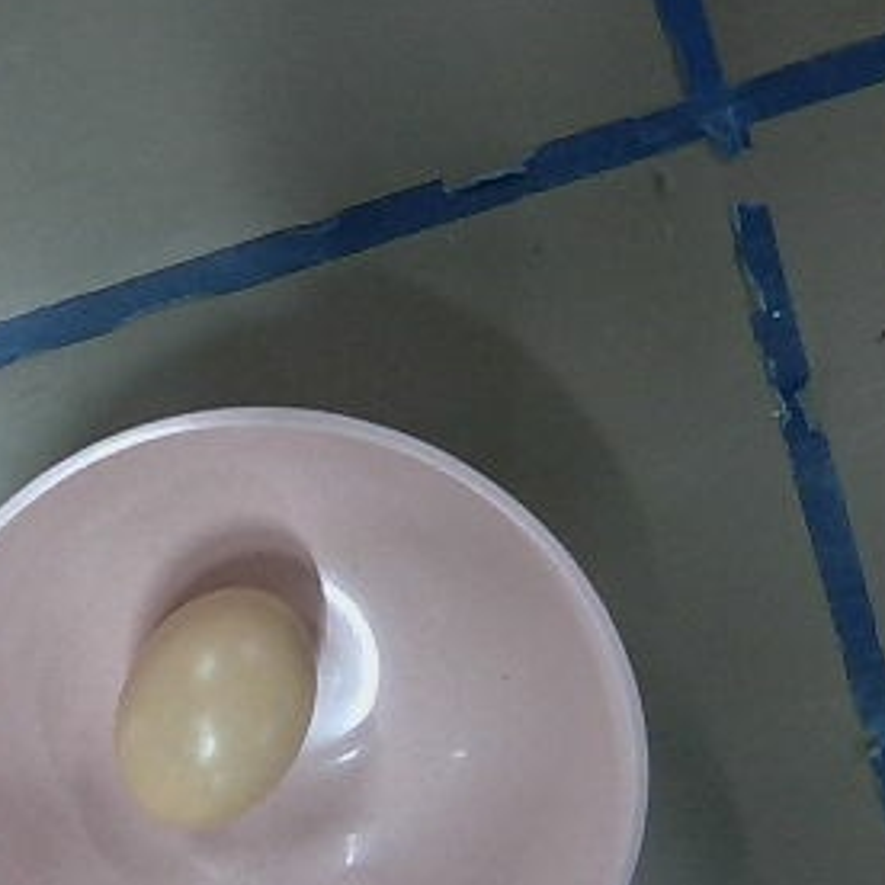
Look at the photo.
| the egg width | 4cm |
